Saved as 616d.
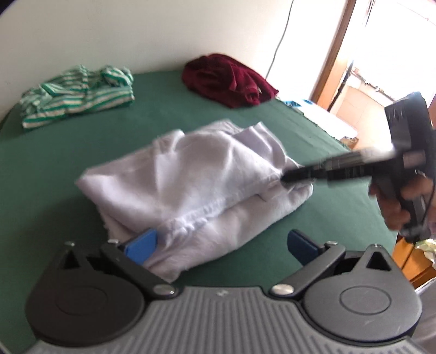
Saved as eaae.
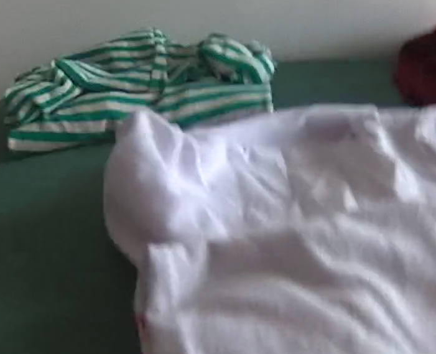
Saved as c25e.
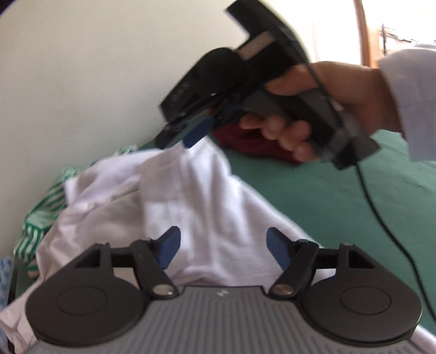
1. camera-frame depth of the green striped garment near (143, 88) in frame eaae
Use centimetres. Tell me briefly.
About 43.8 cm from the camera.
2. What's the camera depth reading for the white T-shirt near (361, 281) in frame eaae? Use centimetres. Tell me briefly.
Approximately 19.2 cm.
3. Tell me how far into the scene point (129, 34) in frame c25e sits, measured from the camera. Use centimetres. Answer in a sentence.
I'd estimate 33.3 cm.
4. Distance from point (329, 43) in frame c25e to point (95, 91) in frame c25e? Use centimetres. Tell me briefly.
94.9 cm or so.
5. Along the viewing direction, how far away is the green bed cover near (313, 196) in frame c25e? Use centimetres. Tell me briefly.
20.7 cm.
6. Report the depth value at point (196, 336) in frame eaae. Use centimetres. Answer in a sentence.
Its depth is about 16.5 cm.
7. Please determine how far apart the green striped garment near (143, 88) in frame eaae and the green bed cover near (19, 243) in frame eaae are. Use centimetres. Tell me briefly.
approx 20.2 cm
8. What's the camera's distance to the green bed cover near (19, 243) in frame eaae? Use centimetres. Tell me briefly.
28.8 cm, roughly.
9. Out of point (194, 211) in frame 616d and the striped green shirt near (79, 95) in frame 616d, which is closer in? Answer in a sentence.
Point (194, 211) in frame 616d sits closer.
